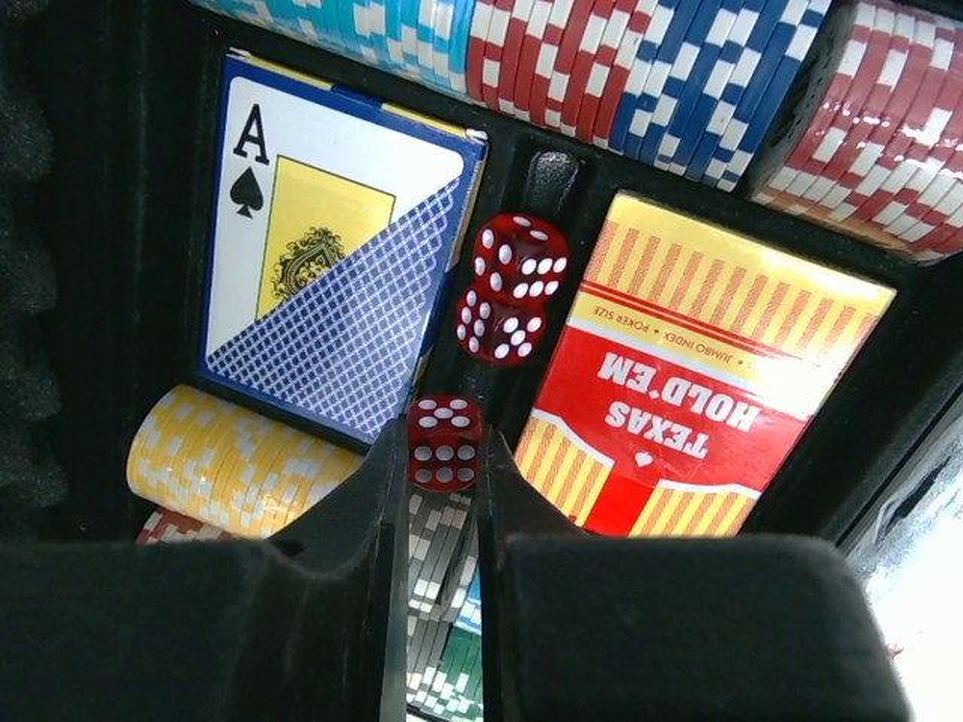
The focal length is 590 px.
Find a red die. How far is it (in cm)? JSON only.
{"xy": [443, 421], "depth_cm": 14.2}
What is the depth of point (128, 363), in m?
0.16
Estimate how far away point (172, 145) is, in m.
0.14
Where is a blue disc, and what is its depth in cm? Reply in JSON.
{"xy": [707, 109], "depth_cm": 10.5}
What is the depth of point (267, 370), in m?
0.17
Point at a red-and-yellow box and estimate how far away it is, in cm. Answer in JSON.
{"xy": [707, 342], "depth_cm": 14.0}
